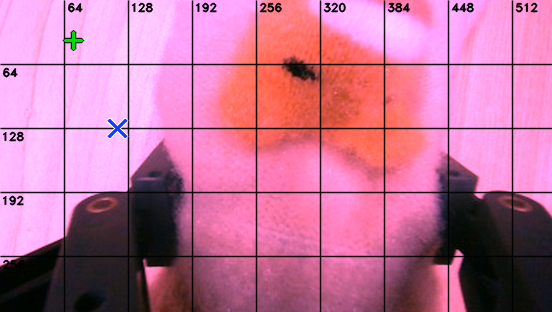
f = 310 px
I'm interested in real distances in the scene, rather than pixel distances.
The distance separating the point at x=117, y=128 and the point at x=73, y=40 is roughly 39 mm.
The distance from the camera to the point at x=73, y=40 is 112 mm.
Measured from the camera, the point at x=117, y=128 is 108 mm away.
